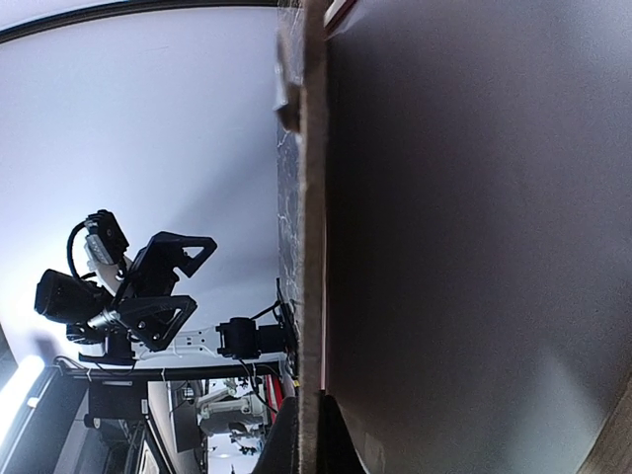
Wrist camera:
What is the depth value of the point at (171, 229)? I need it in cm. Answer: It's about 79.9 cm away.
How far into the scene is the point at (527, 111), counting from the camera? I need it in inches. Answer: It's roughly 3.8 in from the lens.
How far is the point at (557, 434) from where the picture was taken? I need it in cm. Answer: Close to 8.3 cm.
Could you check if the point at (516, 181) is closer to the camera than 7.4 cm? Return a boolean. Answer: False
